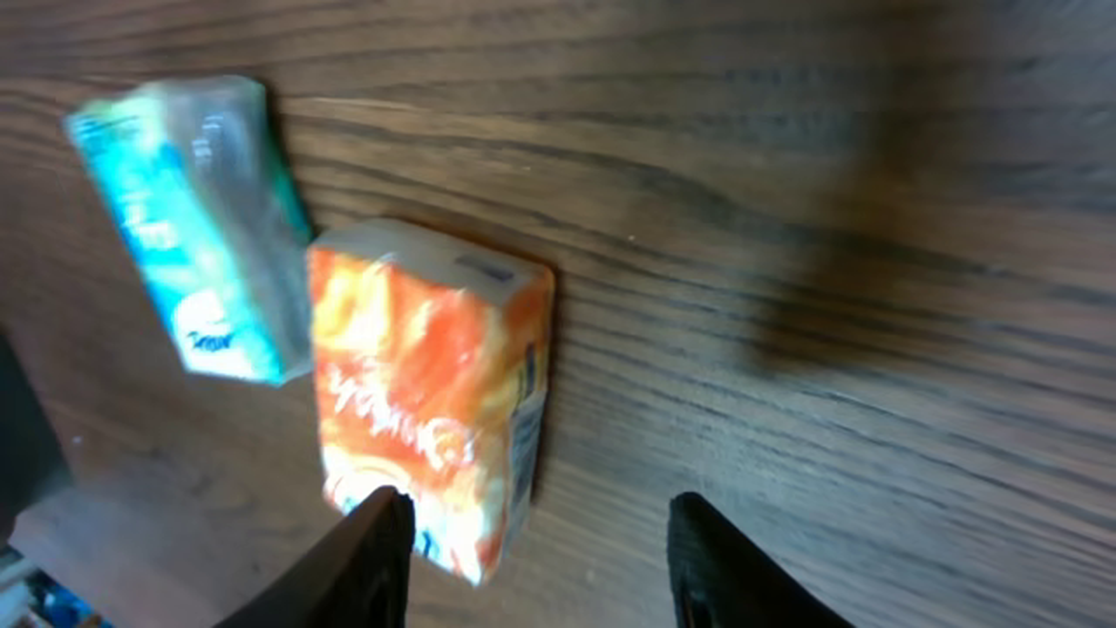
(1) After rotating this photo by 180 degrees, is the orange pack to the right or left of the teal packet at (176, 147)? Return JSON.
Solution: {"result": "left"}
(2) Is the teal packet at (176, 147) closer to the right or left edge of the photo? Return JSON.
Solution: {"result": "left"}
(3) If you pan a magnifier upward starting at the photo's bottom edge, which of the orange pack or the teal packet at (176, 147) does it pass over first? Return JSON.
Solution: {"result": "the orange pack"}
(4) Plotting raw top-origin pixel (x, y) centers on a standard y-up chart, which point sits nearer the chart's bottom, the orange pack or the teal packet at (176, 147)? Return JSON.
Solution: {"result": "the teal packet"}
